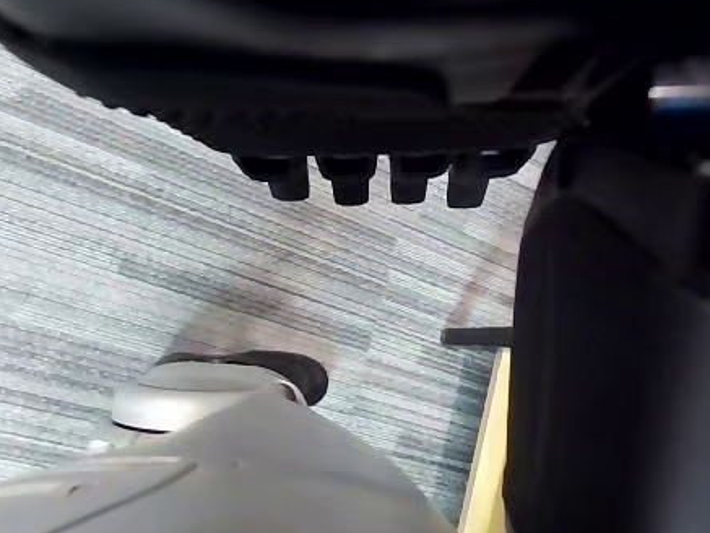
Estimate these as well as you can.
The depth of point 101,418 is 18.7in.
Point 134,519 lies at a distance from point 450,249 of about 21.0in.
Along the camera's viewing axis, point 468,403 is 23.2in out.
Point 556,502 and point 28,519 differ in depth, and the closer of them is point 556,502.
